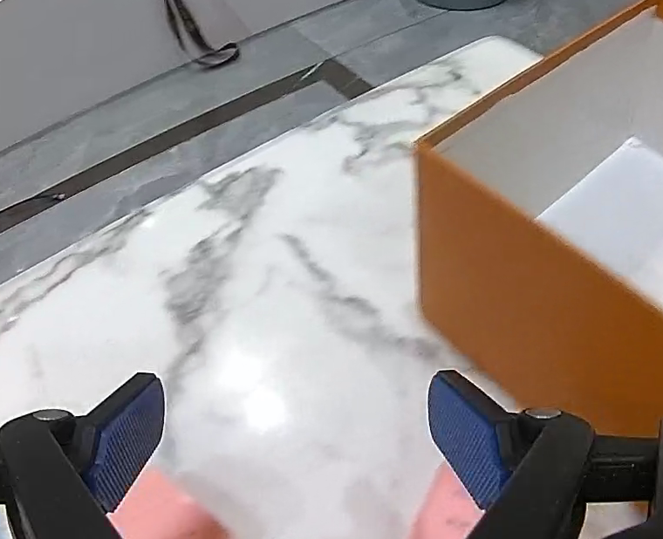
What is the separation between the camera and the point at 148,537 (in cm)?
22.4

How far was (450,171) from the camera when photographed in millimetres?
245

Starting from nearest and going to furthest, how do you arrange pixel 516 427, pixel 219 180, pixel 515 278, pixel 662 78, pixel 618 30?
pixel 516 427, pixel 515 278, pixel 618 30, pixel 662 78, pixel 219 180

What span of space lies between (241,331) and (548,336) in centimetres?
17.0

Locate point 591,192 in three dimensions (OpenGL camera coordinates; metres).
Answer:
(0.163, 0.046, -0.383)

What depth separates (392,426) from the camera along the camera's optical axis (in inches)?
12.00

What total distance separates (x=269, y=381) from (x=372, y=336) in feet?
0.192

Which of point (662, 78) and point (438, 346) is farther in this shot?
point (662, 78)

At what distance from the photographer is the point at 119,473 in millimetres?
110

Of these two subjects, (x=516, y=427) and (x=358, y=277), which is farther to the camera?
(x=358, y=277)

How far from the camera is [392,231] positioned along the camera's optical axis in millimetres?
387

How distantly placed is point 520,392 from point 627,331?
0.313 ft

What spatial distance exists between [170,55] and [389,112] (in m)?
0.945

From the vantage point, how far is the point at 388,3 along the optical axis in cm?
139.0

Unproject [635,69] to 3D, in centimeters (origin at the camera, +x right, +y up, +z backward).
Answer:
(19.0, 12.1, -36.0)

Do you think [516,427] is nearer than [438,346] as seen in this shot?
Yes

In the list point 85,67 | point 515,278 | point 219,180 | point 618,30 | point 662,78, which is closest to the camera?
point 515,278

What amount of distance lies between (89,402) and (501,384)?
214mm

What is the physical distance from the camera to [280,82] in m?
1.233

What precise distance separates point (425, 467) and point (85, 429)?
0.213 m

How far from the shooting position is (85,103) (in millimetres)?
1231

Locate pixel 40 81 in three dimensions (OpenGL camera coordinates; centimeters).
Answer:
(-56.7, 36.3, -114.6)

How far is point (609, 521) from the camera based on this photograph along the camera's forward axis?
25.3 cm
